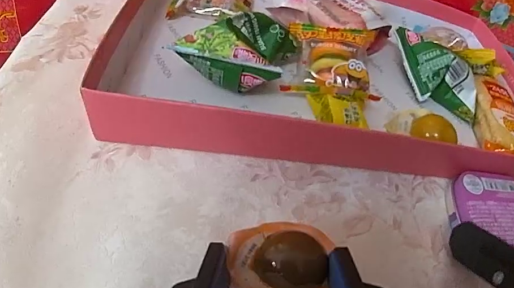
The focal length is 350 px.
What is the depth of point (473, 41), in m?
0.267
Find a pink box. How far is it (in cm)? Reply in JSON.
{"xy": [140, 118], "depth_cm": 13.4}
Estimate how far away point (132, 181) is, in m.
0.140
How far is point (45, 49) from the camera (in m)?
0.175
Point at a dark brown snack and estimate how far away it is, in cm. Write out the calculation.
Pixel: (291, 260)
Edge pixels: (263, 243), (323, 282)
Size in pixels = sqrt((323 - 263)^2 + (282 - 243)^2) = 72 px
Physical size: about 2.5 cm
Depth = focal length * physical size / size in pixels = 350 * 2.5 / 72 = 12.2 cm
